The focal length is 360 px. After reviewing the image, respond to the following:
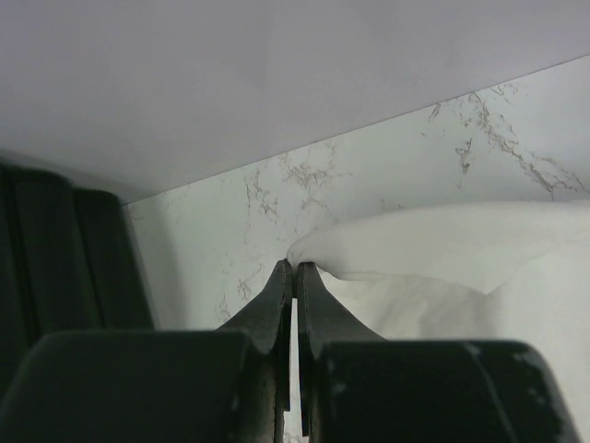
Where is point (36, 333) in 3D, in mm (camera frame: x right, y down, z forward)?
(-163, 68, 221)

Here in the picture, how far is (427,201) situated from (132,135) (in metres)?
0.238

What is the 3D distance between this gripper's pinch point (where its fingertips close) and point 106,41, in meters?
0.151

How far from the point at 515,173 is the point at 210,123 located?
245 mm

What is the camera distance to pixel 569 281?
258 mm

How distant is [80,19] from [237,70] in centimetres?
8.5

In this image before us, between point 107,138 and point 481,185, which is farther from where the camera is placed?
point 481,185

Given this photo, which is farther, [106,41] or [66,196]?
[66,196]

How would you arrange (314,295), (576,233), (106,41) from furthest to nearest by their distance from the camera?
(576,233), (106,41), (314,295)

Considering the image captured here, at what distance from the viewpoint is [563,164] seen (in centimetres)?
28.1

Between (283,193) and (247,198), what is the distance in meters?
0.036

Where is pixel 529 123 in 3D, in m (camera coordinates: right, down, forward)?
(0.188, -0.082, 0.293)

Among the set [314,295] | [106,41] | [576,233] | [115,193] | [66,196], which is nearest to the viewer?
[314,295]

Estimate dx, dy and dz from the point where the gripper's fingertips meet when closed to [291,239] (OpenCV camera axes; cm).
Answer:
(-0.6, -0.4, 17.7)

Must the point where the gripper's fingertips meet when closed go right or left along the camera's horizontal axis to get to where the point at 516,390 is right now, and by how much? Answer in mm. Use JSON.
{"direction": "right", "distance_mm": 20}

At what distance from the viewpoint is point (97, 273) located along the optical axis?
294 mm

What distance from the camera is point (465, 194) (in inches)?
11.66

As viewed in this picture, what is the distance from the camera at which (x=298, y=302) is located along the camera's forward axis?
10.0cm

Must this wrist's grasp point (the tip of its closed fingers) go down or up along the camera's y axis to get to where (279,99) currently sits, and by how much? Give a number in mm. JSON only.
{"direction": "up", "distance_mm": 108}

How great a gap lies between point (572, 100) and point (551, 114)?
1.9 cm

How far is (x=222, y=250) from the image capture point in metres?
0.342

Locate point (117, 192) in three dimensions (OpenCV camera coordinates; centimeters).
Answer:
(-17.7, -2.9, 34.9)

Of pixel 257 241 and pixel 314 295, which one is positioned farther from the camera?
pixel 257 241

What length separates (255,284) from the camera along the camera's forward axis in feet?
1.075

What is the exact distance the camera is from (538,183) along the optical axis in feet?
0.930

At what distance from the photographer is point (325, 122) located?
30.8 centimetres

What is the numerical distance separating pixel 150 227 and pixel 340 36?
0.261 meters
